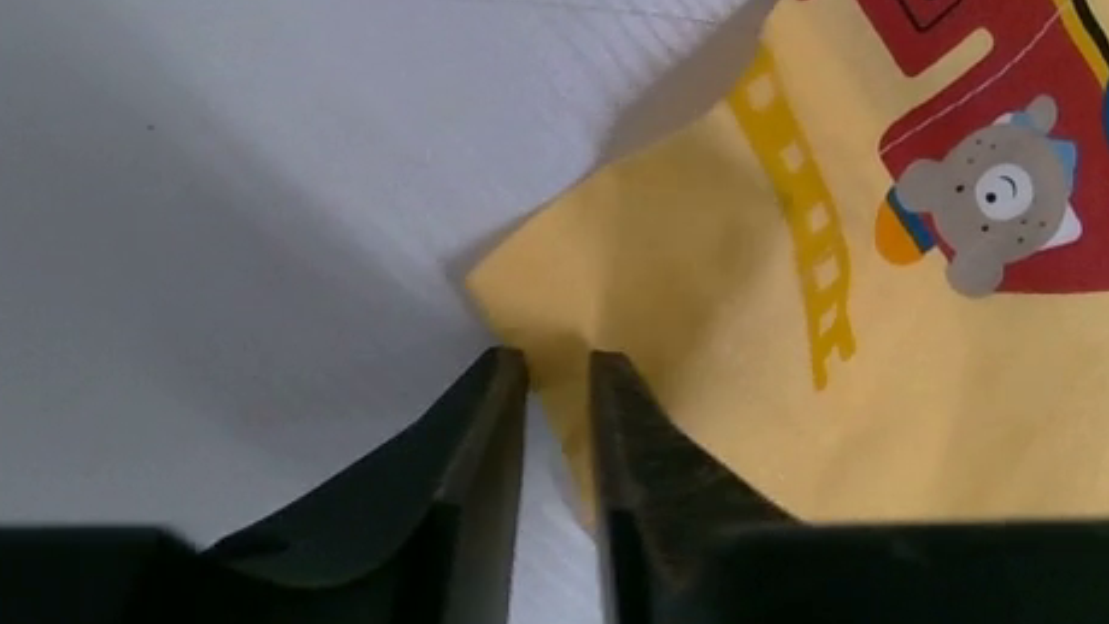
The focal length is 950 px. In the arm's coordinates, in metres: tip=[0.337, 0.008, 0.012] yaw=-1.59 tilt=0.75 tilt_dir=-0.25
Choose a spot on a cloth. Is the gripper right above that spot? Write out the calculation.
Cloth: pixel (996, 251)
Going straight down, the gripper lands at: (550, 365)
Gap right in the picture ≈ 0.080 m
Gap up in the picture ≈ 0.016 m
Picture right, in the arm's axes = (cos(yaw), sin(yaw)) = (cos(-1.59), sin(-1.59)) = (-0.019, -1.000)
Picture up, in the arm's axes = (-sin(yaw), cos(yaw)) = (1.000, -0.019)
Move = gap right * picture right + gap up * picture up = 0.080 * (-0.019, -1.000) + 0.016 * (1.000, -0.019) = (0.014, -0.080) m
Target = tip + move = (0.337, 0.008) + (0.014, -0.080) = (0.351, -0.072) m
Length of the move = sqrt(0.014^2 + (-0.080)^2) = 0.081 m
Lined up (within 0.02 m)? 0.081 >= 0.02, so no
